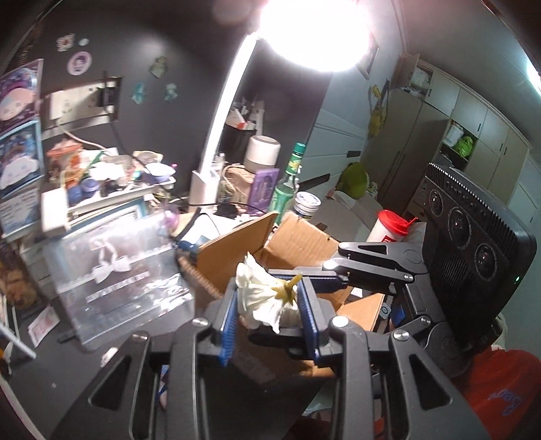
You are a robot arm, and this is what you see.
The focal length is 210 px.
please estimate depth for the surface at [151, 265]
Reply in plain English.
The estimated depth of the surface at [151, 265] from the camera is 0.307m.
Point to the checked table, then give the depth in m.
I can't find the checked table in this picture.
The surface at [311, 209] is how far from the camera? Reply in plain English.
From the lens, the surface at [311, 209] is about 0.566m away.
